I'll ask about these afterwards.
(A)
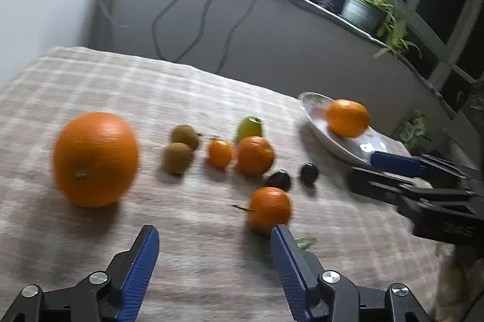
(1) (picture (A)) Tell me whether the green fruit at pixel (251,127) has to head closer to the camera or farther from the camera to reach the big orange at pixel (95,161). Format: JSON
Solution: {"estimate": "closer"}
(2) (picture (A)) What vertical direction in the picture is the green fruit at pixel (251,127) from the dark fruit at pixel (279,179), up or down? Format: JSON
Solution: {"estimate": "up"}
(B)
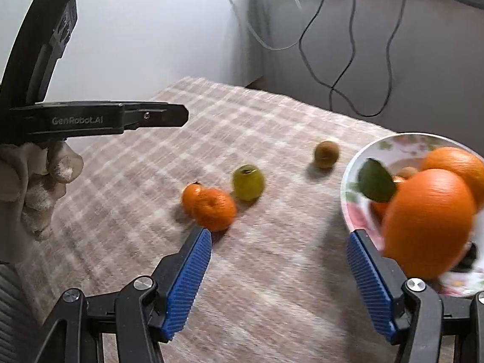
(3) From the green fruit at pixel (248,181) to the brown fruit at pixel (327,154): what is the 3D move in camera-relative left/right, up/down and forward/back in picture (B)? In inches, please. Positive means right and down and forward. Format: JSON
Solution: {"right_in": 3.1, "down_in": -1.1, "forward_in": 0.9}
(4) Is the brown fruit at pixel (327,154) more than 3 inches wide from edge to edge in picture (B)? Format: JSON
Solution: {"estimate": false}
